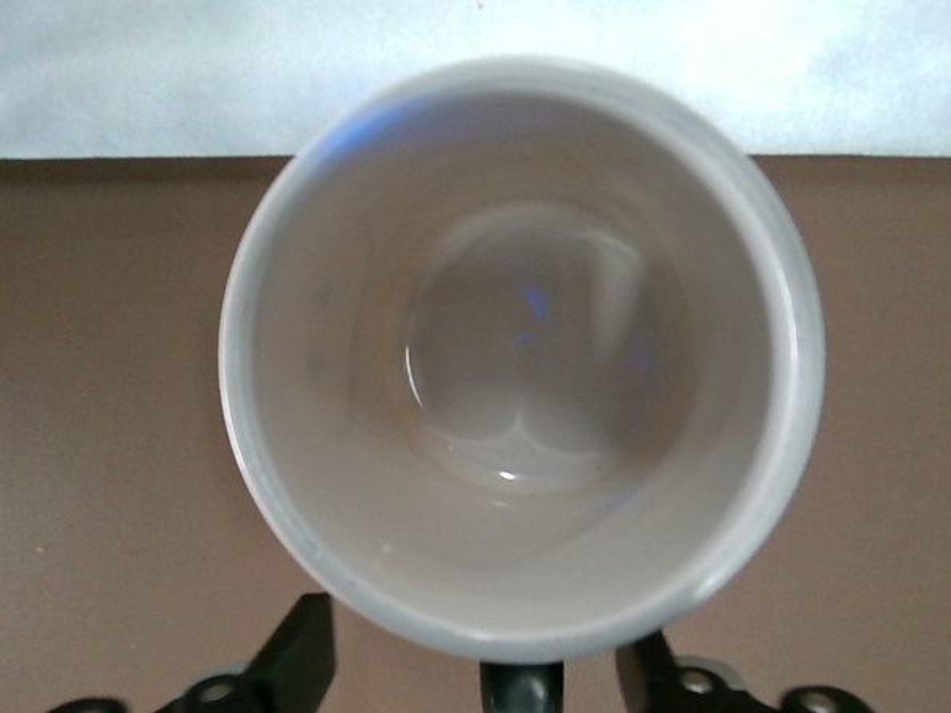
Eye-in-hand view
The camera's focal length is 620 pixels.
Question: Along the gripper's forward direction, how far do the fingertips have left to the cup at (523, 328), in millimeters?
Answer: roughly 23 millimeters

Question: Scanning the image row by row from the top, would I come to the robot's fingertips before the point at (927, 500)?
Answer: no

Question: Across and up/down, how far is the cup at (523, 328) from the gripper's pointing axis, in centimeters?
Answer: 1.3 centimeters right, 7.4 centimeters up

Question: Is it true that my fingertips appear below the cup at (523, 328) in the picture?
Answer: yes

